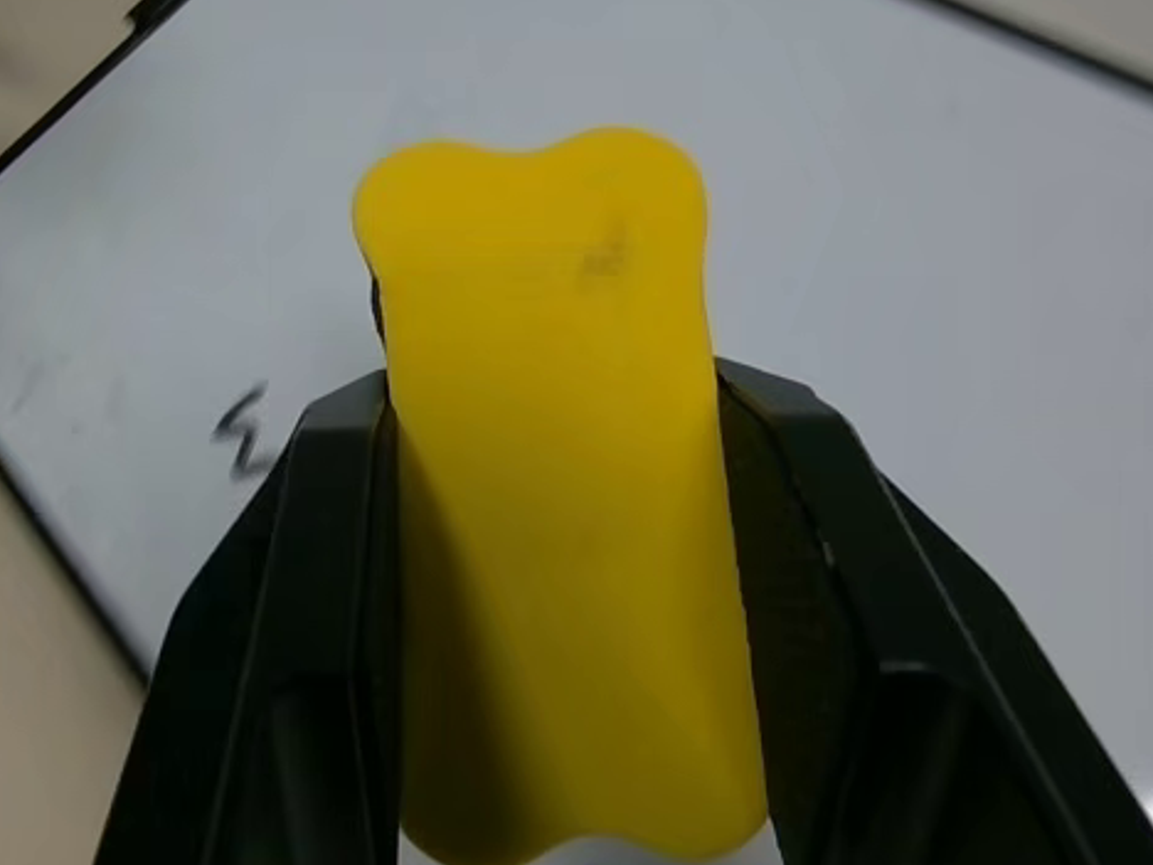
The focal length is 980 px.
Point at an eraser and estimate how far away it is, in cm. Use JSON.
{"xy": [560, 489], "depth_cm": 8.8}
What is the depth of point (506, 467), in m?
0.088
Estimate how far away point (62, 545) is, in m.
0.179
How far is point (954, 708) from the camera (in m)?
0.061
